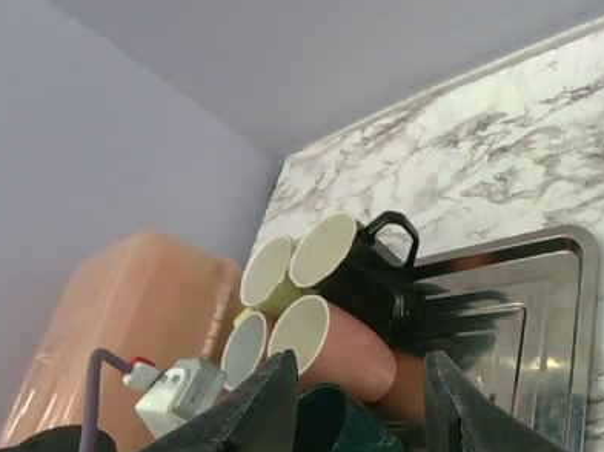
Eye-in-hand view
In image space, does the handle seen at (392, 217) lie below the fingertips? no
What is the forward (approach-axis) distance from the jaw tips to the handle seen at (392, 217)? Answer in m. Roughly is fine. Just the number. 0.31
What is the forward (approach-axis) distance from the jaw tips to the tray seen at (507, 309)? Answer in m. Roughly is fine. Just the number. 0.24
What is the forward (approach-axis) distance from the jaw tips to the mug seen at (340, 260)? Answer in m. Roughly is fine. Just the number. 0.27
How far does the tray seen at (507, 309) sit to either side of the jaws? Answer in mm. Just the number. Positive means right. 117
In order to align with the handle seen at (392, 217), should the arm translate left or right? right
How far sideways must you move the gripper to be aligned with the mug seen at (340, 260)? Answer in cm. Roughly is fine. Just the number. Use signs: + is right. -3
